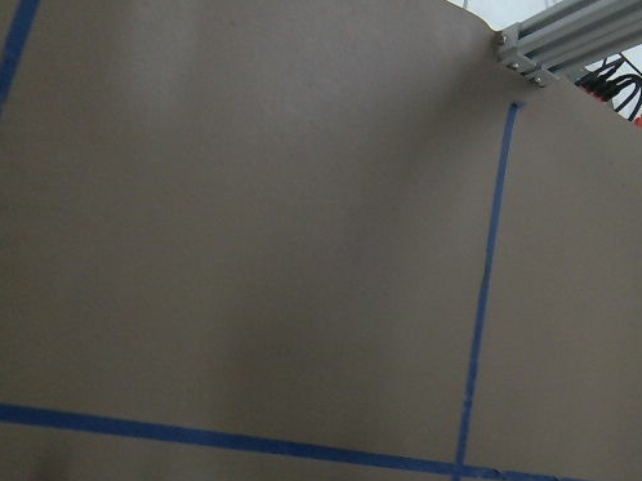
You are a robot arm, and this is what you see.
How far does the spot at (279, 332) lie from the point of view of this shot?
42 centimetres or so.
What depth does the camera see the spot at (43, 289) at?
Somewhere near 35 centimetres.
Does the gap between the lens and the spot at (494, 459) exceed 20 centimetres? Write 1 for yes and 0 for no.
1
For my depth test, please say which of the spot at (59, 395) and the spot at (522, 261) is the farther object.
Farther: the spot at (522, 261)
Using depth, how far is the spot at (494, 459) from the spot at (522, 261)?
Approximately 18 centimetres.
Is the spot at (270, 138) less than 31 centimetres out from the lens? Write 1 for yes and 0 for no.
0
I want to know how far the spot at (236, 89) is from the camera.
About 42 centimetres.
